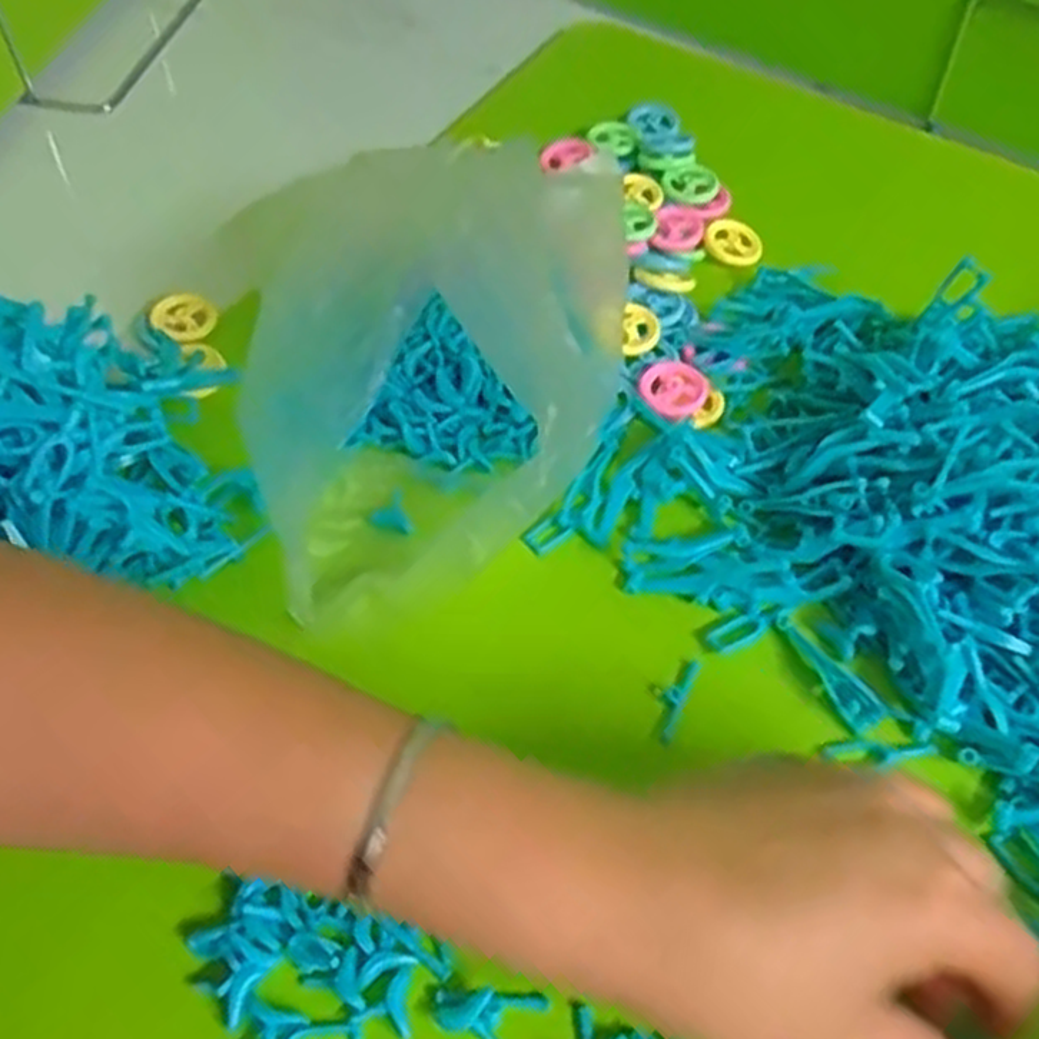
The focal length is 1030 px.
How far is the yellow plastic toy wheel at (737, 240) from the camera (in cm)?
50.4
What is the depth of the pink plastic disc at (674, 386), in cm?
45.3
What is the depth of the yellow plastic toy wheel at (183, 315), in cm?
48.3
